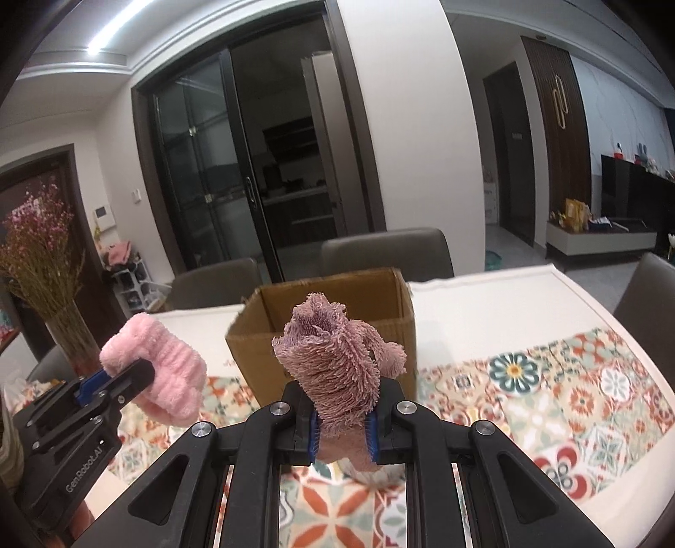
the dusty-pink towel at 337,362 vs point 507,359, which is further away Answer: point 507,359
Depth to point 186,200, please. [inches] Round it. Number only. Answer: 60
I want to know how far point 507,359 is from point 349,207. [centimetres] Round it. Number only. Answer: 140
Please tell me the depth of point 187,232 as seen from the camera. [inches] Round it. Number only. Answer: 65
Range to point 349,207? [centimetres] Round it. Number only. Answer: 158
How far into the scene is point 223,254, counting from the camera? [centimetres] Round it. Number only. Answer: 171
